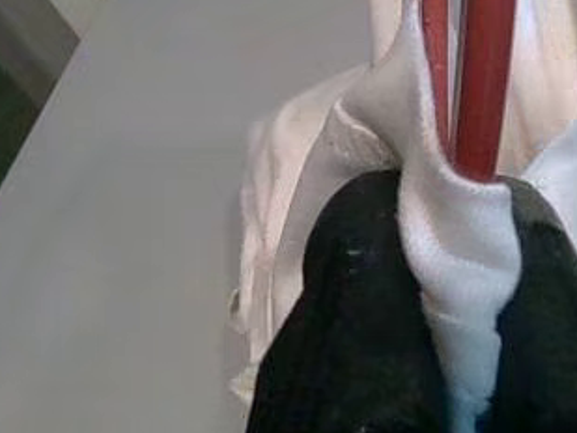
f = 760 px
Checking the spot at pixel column 342, row 152 against the spot at pixel column 122, row 377, the farther from the camera turns out to be the spot at pixel column 122, row 377.
Checking the spot at pixel column 68, row 264 against the spot at pixel column 200, row 280, the farther from the camera turns out to be the spot at pixel column 68, row 264.
The z-distance from the camera to the spot at pixel column 441, row 167 is 6.7cm.
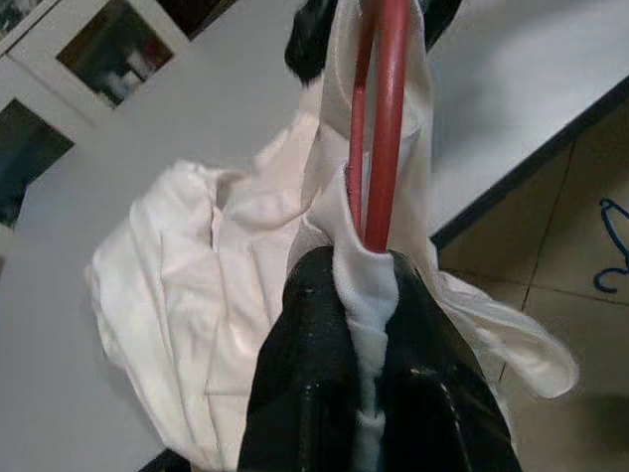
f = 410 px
Checking the spot at pixel column 134, row 297 against the spot at pixel column 76, row 63, the farther from the camera turns out to be the spot at pixel column 76, row 63.
Checking the spot at pixel column 53, row 45 against the spot at pixel column 453, row 338, the farther from the camera turns out to be the spot at pixel column 53, row 45.
The z-distance from the camera to the spot at pixel column 126, row 214 is 47.3cm.
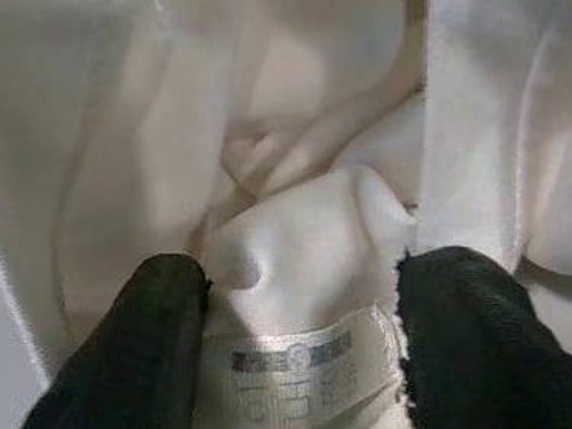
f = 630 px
Checking the spot at pixel column 474, row 329 against the spot at pixel column 250, row 310, the farther from the camera turns out to be the spot at pixel column 250, row 310.
The z-distance from the camera to the spot at pixel column 258, row 341 is 10.6cm.
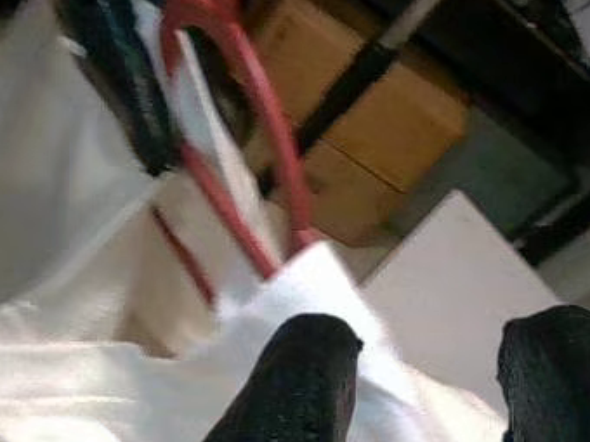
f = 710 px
Checking the spot at pixel column 134, row 99 against the spot at pixel column 523, row 394, the farther from the camera turns out to be the spot at pixel column 134, row 99.
The z-distance from the camera to the spot at pixel column 108, row 14 is 24.6cm.
